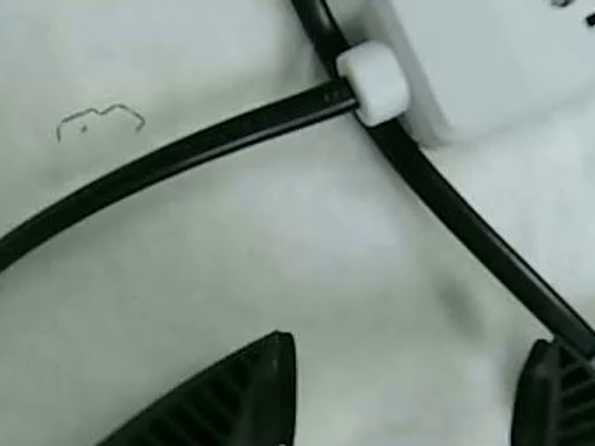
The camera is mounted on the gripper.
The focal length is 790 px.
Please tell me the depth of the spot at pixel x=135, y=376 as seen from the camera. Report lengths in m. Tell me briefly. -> In this image, the depth of the spot at pixel x=135, y=376 is roughly 0.135 m.
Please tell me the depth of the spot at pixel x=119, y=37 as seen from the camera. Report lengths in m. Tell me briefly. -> In this image, the depth of the spot at pixel x=119, y=37 is roughly 0.133 m.
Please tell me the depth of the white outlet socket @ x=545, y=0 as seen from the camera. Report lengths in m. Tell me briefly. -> In this image, the depth of the white outlet socket @ x=545, y=0 is roughly 0.117 m.
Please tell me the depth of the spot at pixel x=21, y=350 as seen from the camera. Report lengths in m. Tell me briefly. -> In this image, the depth of the spot at pixel x=21, y=350 is roughly 0.133 m.
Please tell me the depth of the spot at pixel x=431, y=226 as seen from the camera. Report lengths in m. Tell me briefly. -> In this image, the depth of the spot at pixel x=431, y=226 is roughly 0.137 m.
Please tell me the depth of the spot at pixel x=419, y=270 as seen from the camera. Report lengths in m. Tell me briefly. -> In this image, the depth of the spot at pixel x=419, y=270 is roughly 0.137 m.
